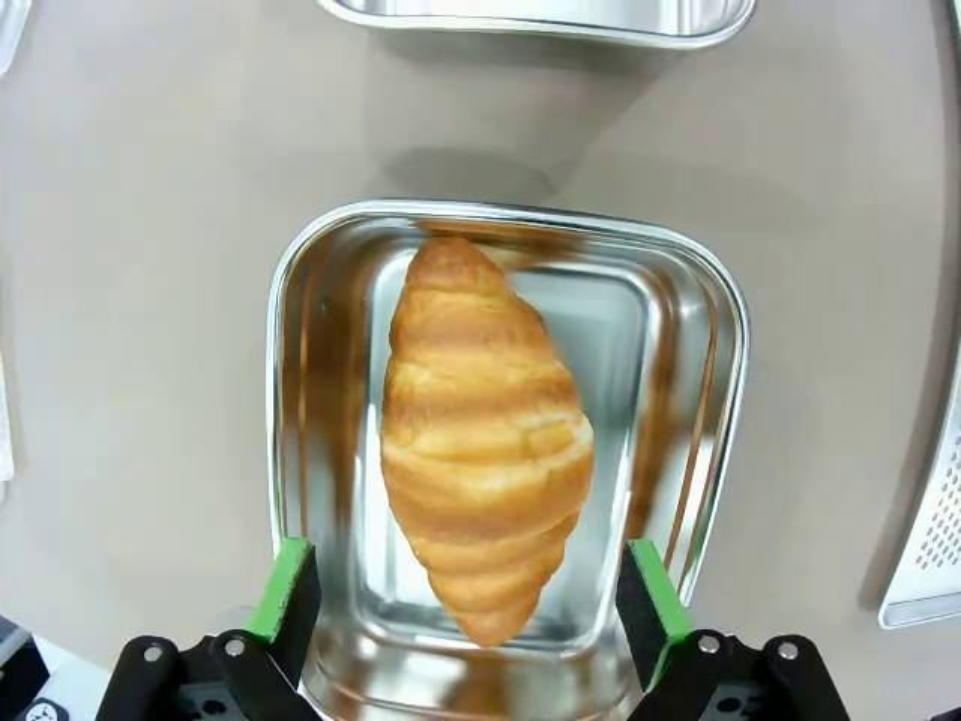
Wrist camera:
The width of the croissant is 6.6 centimeters.
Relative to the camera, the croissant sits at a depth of 15.6 centimeters.
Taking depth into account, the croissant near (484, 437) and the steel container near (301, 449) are 5.7 centimeters apart.
